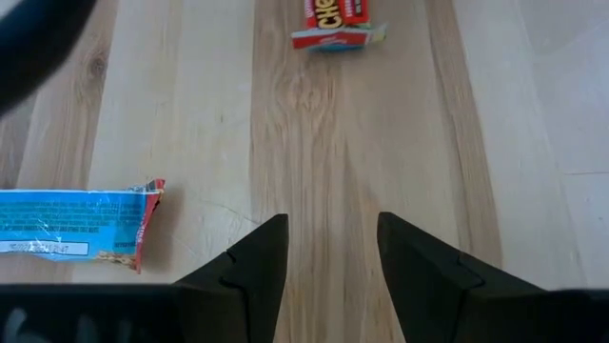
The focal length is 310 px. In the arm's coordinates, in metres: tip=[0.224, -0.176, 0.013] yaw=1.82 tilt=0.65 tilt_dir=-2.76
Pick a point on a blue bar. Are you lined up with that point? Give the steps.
Blue bar: pixel (71, 224)
Where the gripper would land if lowered vertically: (336, 236)
Gap right in the image ≈ -0.117 m
Gap up in the image ≈ 0.005 m
Image right, in the arm's axes = (cos(yaw), sin(yaw)) = (cos(1.82), sin(1.82)) = (-0.247, 0.969)
Image up, in the arm's axes = (-sin(yaw), cos(yaw)) = (-0.969, -0.247)
Move = gap right · image right + gap up · image up = -0.117 · (-0.247, 0.969) + 0.005 · (-0.969, -0.247) = (0.024, -0.115) m
New position = tip + move = (0.224, -0.176) + (0.024, -0.115) = (0.248, -0.291) m
Length of the move = √(0.024² + (-0.115)²) = 0.117 m
Lined up (within 0.02 m)? 0.117 ≥ 0.02, so no
